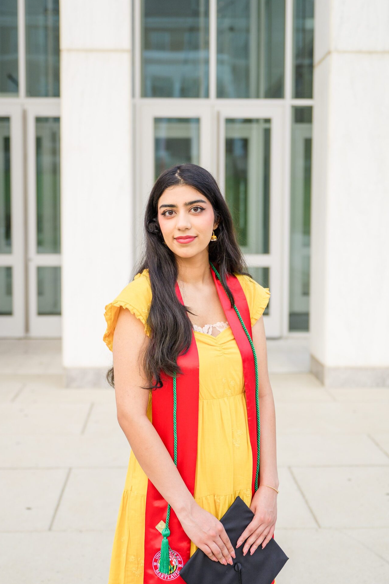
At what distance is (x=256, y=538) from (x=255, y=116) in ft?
28.3

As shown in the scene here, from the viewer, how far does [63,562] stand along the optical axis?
134 inches

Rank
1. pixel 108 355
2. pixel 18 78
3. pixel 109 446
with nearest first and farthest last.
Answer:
pixel 109 446, pixel 108 355, pixel 18 78

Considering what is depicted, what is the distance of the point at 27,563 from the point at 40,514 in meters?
0.59

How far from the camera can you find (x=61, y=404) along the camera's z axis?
631 centimetres

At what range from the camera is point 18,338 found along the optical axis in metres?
9.99

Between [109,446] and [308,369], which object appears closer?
[109,446]

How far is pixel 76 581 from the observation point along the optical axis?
3.23 meters

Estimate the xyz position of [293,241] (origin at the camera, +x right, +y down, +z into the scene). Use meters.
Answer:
(1.43, -0.73, 10.15)

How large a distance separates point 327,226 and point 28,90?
17.3 ft

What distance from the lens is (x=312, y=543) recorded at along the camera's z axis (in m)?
3.65

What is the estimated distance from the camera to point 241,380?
2.07 m

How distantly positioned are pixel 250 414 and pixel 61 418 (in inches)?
159

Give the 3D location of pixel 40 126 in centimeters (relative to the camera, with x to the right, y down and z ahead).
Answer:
(-219, -235, 994)

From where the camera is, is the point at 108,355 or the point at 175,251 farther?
the point at 108,355

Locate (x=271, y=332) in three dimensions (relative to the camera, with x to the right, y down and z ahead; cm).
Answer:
(110, 58, 1008)

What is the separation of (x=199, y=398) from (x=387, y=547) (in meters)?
2.13

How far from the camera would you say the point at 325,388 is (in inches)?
274

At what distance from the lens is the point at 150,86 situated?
10.0 meters

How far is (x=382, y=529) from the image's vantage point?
382 centimetres

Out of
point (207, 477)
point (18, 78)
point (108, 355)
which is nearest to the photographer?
point (207, 477)

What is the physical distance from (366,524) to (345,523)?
111 mm

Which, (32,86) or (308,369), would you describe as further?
(32,86)
